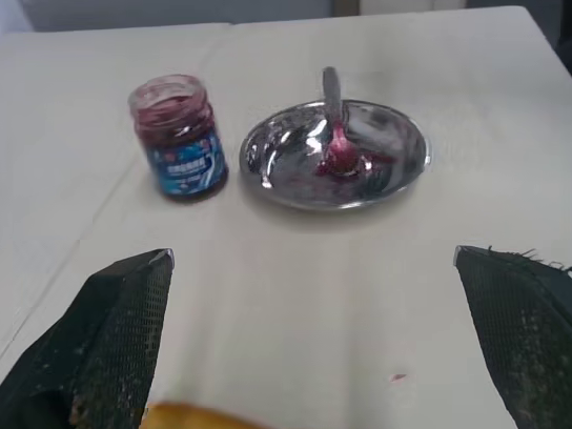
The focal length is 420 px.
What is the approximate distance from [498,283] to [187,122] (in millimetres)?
239

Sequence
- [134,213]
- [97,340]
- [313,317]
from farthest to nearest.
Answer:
[134,213]
[313,317]
[97,340]

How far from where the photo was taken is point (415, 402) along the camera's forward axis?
19.5cm

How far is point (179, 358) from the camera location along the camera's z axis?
0.738 feet

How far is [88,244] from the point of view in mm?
303

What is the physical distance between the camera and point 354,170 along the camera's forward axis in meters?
0.32

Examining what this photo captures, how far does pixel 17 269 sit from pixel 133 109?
0.14 meters

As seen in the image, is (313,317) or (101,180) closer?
(313,317)

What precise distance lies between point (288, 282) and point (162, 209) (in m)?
0.12

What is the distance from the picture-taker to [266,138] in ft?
1.11

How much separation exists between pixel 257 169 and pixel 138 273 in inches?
9.46

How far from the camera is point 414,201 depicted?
0.971ft

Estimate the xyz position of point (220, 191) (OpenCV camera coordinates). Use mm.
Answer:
(-52, -18, 326)

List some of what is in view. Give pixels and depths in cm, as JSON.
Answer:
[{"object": "jar", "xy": [178, 135], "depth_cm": 27.8}]

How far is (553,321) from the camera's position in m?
0.07

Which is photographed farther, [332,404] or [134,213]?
[134,213]

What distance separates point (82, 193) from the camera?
348mm

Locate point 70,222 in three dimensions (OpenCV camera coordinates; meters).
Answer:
(-0.169, 0.006, 0.323)
